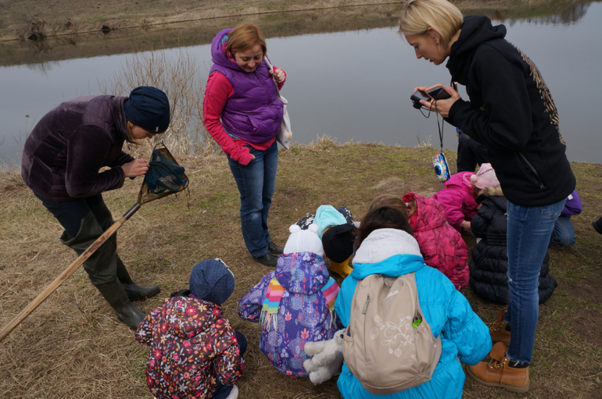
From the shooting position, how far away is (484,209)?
95.4 inches

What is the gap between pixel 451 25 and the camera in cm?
153

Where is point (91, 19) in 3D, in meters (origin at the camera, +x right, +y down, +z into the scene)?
(-12.03, -10.35, 22.48)

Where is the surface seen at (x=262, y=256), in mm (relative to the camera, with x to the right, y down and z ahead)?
(-304, 448, 3082)

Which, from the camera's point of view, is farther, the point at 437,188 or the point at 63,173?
the point at 437,188

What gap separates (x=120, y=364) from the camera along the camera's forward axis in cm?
227

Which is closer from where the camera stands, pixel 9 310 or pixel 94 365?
pixel 94 365

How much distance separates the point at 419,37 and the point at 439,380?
1383 mm

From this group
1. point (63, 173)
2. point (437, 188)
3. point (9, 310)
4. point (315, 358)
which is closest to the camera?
point (315, 358)

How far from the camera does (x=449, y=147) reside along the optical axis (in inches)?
266

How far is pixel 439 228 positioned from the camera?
2.38 meters

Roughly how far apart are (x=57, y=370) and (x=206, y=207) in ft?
7.09

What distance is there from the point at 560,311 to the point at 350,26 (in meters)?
16.3

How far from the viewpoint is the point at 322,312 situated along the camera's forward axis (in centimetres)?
192

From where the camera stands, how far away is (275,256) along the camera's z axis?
10.3 feet

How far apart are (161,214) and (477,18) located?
342 centimetres

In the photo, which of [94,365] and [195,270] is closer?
[195,270]

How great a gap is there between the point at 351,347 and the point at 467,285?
60.7 inches

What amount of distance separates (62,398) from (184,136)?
17.0ft

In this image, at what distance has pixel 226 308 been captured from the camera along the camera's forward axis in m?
2.68

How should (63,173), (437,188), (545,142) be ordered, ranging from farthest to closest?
(437,188) → (63,173) → (545,142)

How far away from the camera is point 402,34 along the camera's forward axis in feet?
5.49

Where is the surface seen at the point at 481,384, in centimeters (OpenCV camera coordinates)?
(92, 94, 199)
